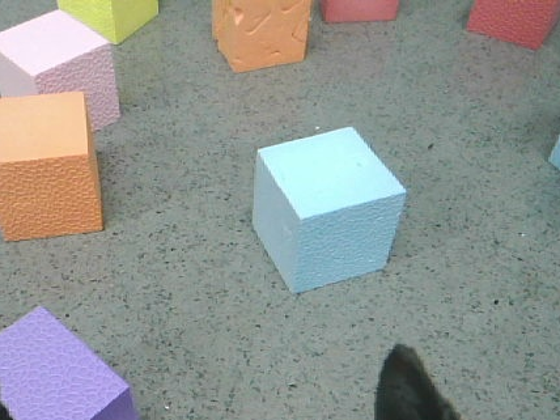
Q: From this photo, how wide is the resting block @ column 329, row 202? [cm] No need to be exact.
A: It's about 9 cm across.
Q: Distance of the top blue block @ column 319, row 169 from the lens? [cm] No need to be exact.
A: I'd say 34 cm.
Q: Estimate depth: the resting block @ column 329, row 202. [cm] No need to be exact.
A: It's roughly 32 cm from the lens.
